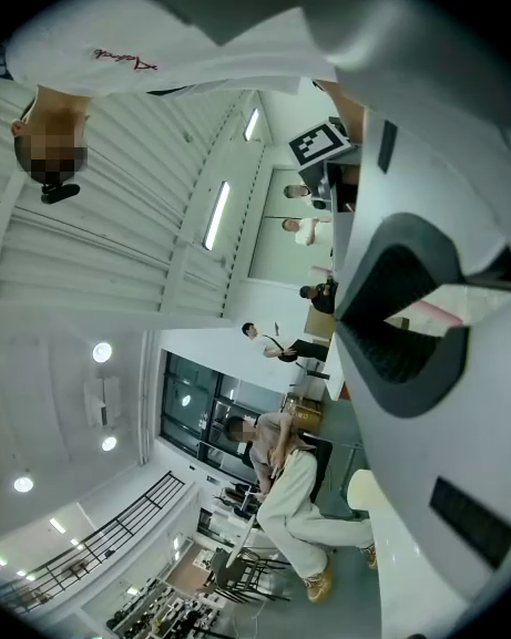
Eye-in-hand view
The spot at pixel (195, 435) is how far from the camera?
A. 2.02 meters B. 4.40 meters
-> B
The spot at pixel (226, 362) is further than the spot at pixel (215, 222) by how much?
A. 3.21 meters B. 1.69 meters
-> B
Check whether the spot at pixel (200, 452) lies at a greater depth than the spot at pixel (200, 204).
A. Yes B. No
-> A
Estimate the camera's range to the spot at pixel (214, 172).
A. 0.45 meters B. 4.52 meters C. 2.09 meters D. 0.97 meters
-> C
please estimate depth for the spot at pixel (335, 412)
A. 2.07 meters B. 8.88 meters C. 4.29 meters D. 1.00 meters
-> A
